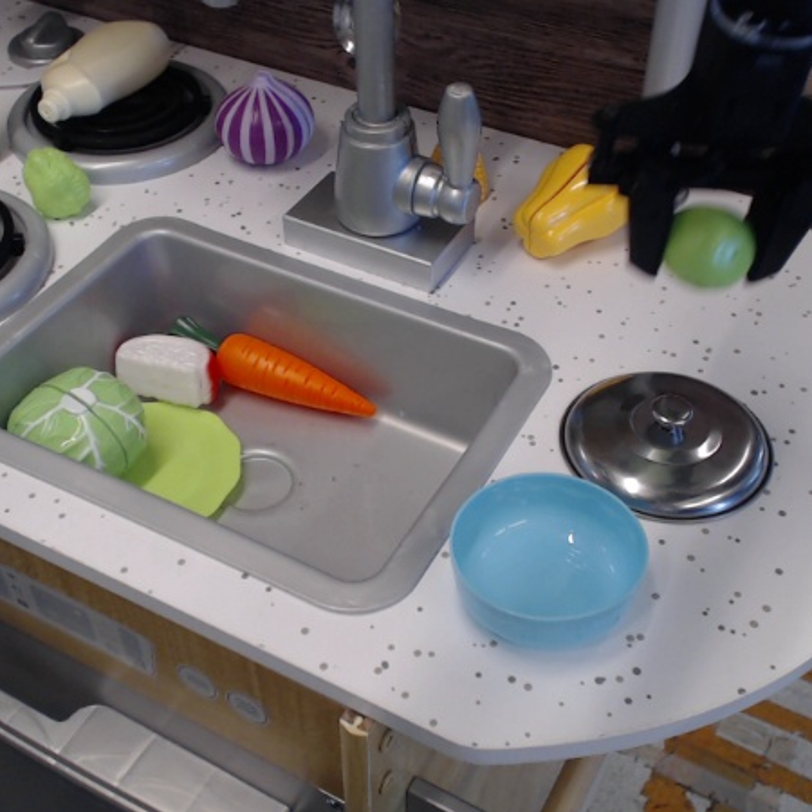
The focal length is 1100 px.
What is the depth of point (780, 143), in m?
0.380
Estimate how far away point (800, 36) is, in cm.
34.4
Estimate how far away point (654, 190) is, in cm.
39.6
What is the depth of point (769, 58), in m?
0.344
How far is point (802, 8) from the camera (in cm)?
33.4
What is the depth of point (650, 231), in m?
0.413
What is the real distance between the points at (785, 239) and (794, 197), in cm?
2.1
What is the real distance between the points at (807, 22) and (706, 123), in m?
0.048
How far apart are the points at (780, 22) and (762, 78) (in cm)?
2.2
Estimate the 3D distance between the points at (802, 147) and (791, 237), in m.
0.039
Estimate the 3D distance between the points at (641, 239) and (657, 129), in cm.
4.4
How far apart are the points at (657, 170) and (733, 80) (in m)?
0.045
